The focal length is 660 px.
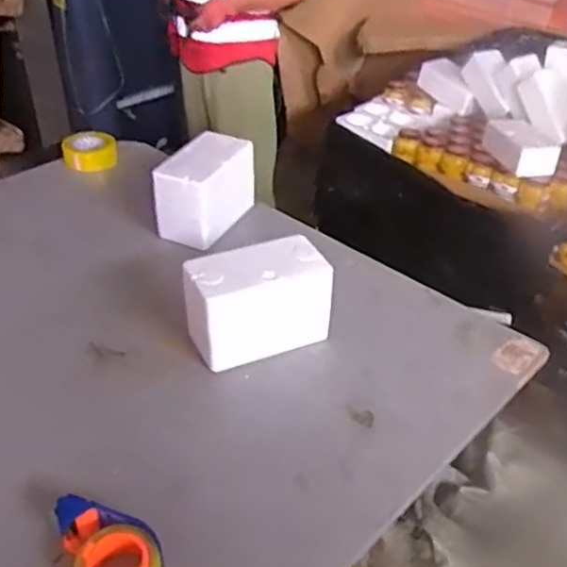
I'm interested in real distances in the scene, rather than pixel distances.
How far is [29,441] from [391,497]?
55.1 cm

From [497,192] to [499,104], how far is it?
1.233 feet

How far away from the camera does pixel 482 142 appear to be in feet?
6.734

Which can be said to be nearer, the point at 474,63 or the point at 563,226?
the point at 563,226

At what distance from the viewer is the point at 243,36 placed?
2.225m

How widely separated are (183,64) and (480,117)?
1002mm

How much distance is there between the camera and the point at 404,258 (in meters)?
2.154

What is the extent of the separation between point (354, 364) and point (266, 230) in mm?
542

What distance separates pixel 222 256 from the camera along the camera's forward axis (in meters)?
1.114

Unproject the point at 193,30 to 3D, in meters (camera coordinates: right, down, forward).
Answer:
(-0.287, -0.809, 2.224)

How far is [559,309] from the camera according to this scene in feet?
6.184

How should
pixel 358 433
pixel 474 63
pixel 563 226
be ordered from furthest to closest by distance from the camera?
pixel 474 63, pixel 563 226, pixel 358 433

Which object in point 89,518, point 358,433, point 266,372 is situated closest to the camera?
point 89,518

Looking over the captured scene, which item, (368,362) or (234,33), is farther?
(234,33)

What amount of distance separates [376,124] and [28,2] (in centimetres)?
137.9

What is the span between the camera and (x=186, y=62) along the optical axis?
227.5 centimetres

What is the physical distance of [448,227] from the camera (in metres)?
2.097

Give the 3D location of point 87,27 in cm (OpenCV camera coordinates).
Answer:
(-75.9, -98.6, 269.3)

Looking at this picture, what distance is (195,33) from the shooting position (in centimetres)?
222.1

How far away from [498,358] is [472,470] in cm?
56.6

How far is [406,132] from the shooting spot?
211.5 centimetres

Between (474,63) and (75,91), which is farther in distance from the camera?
(75,91)

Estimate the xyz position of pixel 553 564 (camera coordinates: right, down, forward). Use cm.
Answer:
(61.3, 63.7, 144.2)
